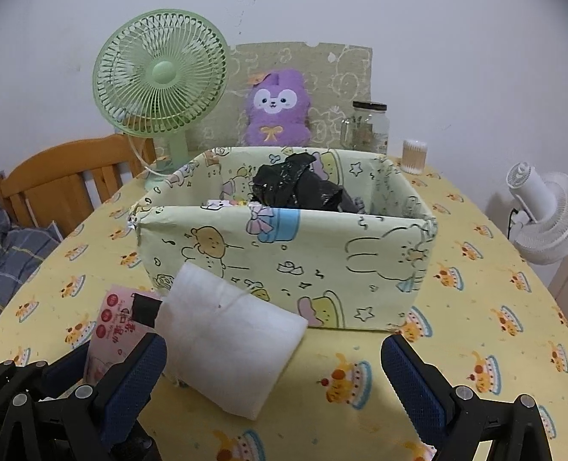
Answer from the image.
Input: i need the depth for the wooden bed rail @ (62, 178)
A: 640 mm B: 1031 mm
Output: A
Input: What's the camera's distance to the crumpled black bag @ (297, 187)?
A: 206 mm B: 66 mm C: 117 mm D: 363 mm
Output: A
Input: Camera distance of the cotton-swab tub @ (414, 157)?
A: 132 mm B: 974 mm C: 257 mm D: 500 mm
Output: D
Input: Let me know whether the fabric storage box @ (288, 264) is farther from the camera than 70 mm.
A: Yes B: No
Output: A
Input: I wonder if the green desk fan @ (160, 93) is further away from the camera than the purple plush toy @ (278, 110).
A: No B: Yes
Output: A
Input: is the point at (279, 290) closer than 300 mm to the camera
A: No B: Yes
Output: B
